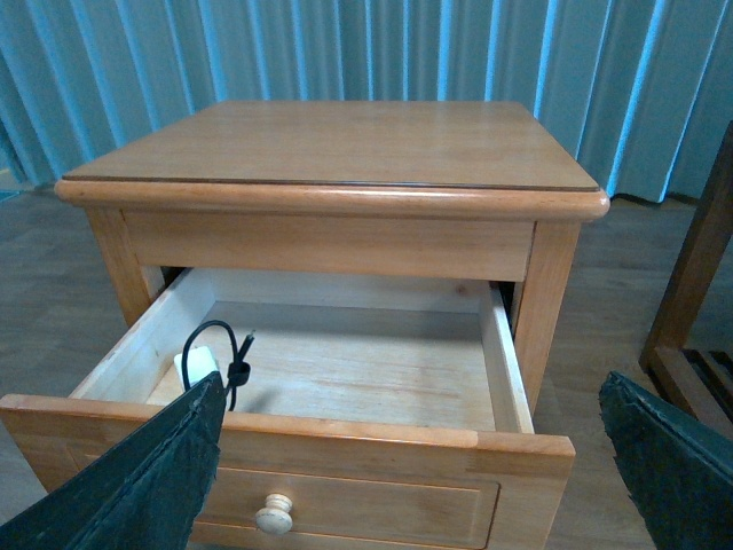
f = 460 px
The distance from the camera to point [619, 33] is 1.3 meters.
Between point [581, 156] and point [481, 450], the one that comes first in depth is point [481, 450].
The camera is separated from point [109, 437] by 0.3 meters.
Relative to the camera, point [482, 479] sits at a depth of 0.3 meters.
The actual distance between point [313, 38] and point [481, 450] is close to 1.5 meters.
